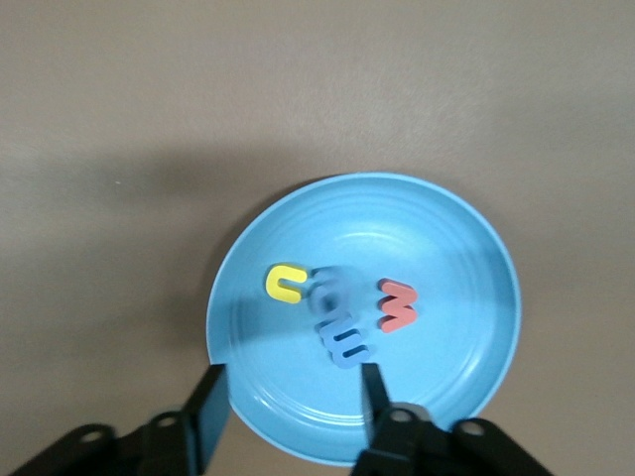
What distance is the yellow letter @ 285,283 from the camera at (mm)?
248
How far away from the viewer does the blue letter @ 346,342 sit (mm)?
256
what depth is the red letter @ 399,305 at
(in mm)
253
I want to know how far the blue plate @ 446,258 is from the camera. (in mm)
251
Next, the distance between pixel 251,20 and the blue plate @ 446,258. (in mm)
187
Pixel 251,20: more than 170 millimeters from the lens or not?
Yes.
